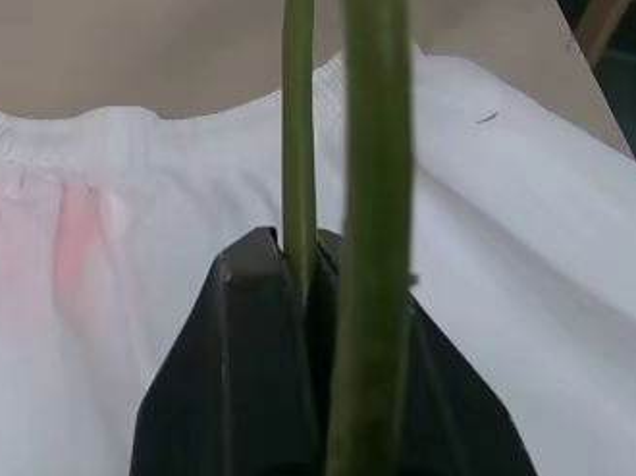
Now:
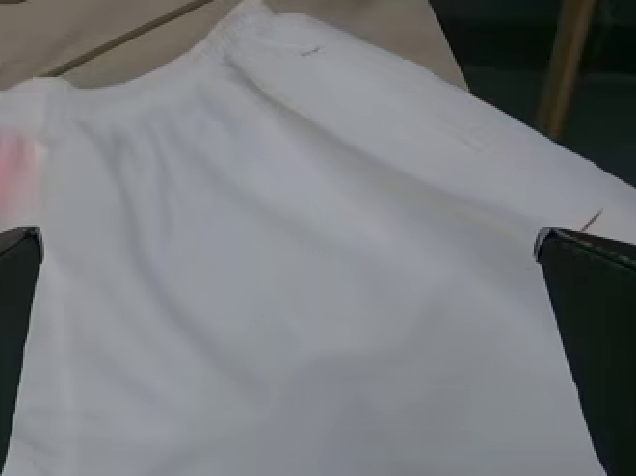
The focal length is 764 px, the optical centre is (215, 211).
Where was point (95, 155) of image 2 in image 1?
[195, 220]
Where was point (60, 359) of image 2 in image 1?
out of view
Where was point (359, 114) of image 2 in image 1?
[537, 198]
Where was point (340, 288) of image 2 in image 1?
hidden
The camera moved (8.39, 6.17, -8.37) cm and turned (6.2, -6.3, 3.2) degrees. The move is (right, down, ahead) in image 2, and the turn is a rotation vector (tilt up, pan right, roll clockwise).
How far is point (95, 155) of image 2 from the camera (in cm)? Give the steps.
In image 1: (195, 220)
Lens distortion: small
Without the rotation = (195, 220) rotated by (-6.2, 6.3, -3.2) degrees = (282, 302)
Shift in x = 282 - 95 = 187 px
Pixels from centre = 282 - 215 = 67 px
Depth = (focal length * move right - pixels from centre * move ahead) / shift = (764 * 8.39 - 67 * (-8.37)) / 187 = (6409.96 - (-560.79)) / 187 = 6970.75 / 187 = 37.3 cm
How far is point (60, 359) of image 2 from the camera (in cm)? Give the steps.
In image 1: out of view, so can't triangulate
Estimated depth ≈ 30.1 cm
